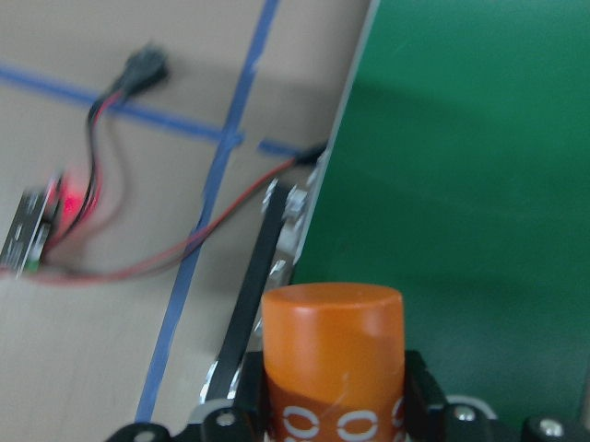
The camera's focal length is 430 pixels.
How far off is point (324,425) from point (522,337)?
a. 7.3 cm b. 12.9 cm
b. 12.9 cm
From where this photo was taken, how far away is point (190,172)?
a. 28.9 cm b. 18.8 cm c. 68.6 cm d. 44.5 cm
a. 28.9 cm
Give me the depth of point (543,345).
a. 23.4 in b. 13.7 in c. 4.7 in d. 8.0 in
d. 8.0 in
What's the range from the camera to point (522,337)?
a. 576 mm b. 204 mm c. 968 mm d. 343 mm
b. 204 mm
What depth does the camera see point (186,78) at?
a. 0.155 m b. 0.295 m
b. 0.295 m
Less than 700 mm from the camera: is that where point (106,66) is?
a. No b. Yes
b. Yes
